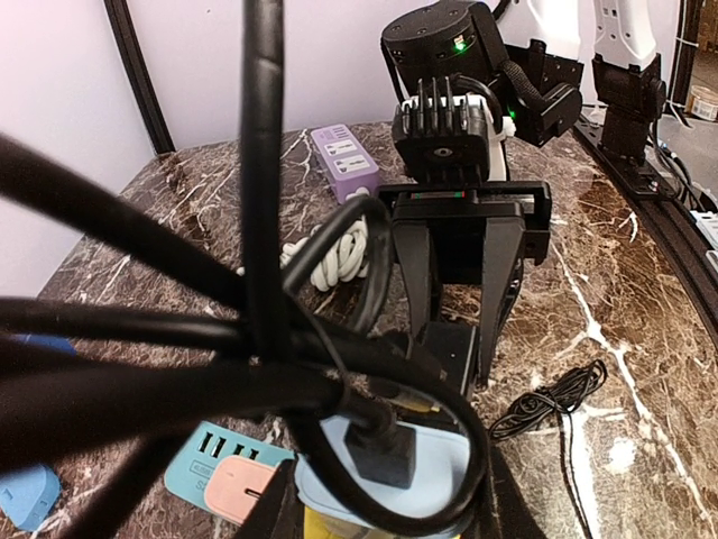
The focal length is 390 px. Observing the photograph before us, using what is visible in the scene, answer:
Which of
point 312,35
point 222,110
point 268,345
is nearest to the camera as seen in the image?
point 268,345

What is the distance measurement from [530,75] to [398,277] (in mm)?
189

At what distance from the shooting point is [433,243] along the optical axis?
0.206 meters

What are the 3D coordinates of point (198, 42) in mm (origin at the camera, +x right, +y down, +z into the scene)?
(-272, -410, 572)

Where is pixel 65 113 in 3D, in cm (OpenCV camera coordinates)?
(-44.2, -24.4, 45.2)

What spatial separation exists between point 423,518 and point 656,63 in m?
0.479

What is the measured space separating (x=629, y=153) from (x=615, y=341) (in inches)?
11.79

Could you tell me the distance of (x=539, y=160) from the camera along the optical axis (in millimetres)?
430

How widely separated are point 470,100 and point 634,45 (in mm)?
337

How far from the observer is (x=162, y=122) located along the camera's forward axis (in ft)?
2.213

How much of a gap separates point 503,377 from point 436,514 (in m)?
0.191

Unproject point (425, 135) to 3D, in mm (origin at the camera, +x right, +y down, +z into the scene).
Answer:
(27, -48, 130)

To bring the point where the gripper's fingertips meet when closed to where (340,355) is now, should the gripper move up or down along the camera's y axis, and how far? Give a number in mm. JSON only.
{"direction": "up", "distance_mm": 42}

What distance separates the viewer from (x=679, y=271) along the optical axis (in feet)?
0.871

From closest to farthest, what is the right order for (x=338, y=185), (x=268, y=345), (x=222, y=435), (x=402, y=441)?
(x=268, y=345) → (x=402, y=441) → (x=222, y=435) → (x=338, y=185)

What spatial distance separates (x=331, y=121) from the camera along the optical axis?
2.161ft

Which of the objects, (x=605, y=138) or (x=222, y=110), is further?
(x=222, y=110)

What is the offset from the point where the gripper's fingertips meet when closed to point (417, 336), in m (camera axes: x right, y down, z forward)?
(0.030, -0.023, 0.087)

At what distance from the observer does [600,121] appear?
19.31 inches

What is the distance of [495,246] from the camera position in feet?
0.581

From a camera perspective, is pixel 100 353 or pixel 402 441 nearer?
pixel 402 441

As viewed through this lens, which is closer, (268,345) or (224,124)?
(268,345)

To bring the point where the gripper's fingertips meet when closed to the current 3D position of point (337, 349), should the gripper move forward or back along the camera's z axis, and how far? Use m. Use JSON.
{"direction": "back", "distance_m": 0.038}

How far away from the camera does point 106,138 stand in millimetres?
552

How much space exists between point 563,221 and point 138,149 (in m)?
0.718

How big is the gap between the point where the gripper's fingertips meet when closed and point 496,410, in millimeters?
157

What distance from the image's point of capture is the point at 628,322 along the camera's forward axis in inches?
9.53
